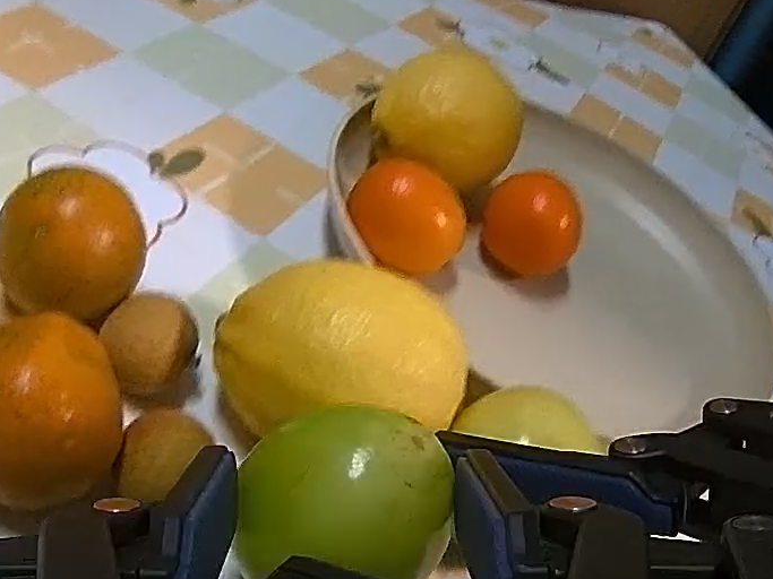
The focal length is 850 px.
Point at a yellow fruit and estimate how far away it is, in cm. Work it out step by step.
Location: (326, 333)
Edges: (212, 351), (462, 340)
Apparent span = √((462 − 212)² + (351 − 340)²) = 250 px
True span ≈ 6.4 cm
Depth = focal length × true span ÷ apparent span = 850 × 6.4 ÷ 250 = 21.8 cm
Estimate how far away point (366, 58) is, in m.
0.420
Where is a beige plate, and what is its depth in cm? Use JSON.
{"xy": [653, 322], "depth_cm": 32.5}
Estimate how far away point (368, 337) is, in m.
0.204
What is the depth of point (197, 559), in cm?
10.9
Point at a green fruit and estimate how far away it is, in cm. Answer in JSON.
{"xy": [345, 485], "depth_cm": 14.6}
